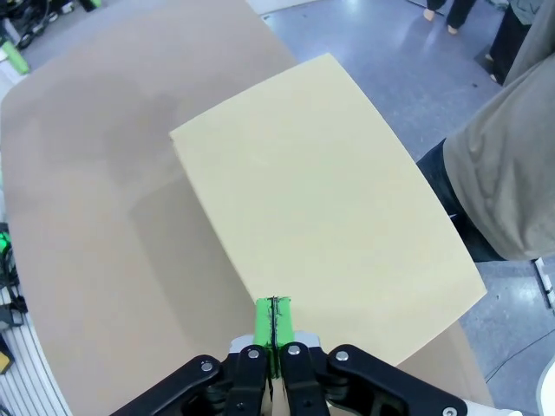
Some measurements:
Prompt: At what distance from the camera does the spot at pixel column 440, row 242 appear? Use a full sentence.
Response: Relative to the camera, the spot at pixel column 440, row 242 sits at a depth of 26.2 centimeters.

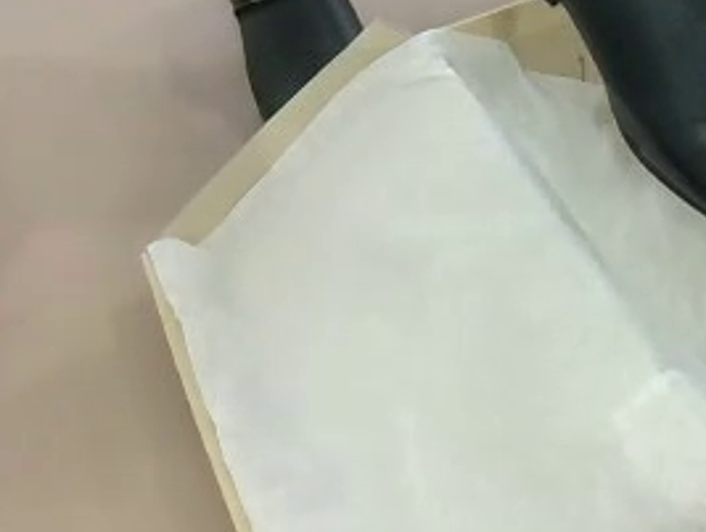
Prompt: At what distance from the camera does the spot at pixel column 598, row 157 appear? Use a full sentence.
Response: Relative to the camera, the spot at pixel column 598, row 157 sits at a depth of 51.1 centimeters.

